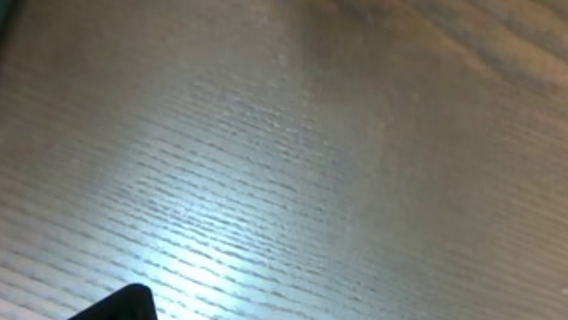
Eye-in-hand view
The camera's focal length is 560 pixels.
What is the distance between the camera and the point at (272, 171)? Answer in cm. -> 24.8
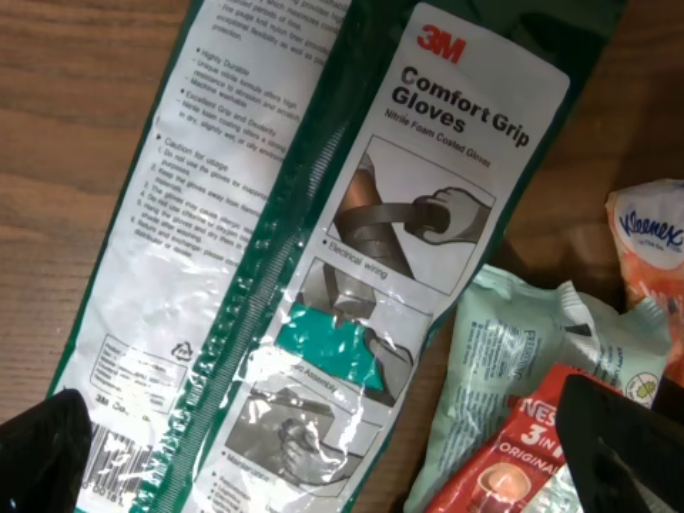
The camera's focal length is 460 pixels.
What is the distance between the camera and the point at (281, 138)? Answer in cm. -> 16.4
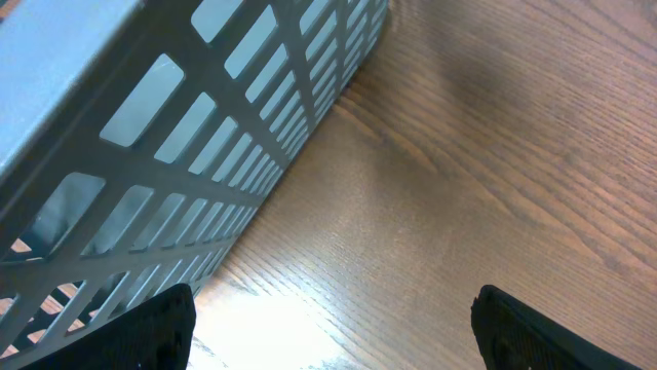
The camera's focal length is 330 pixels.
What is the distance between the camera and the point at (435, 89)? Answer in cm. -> 32.1
